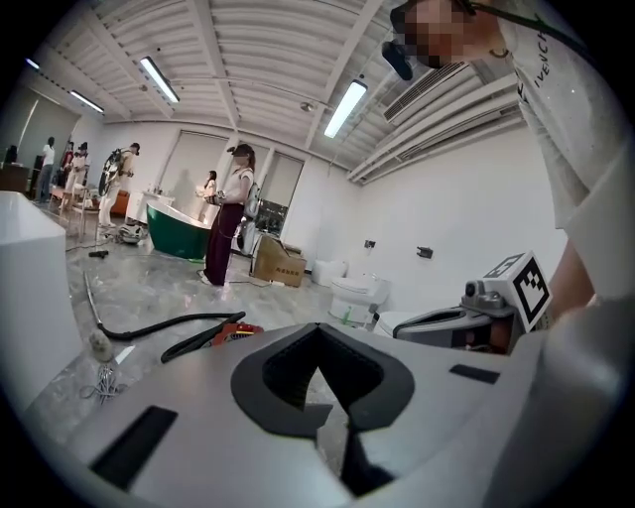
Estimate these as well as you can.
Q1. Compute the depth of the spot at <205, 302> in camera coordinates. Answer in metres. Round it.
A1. Looks like 1.13 m.

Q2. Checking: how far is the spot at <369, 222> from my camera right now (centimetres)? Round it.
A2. I'd estimate 281 cm.

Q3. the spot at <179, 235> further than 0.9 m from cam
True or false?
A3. True.

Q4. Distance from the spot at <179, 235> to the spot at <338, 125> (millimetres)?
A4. My estimate is 2856 mm.

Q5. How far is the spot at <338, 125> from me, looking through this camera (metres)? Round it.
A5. That's 1.86 m.

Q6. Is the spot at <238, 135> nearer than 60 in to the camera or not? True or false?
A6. False.

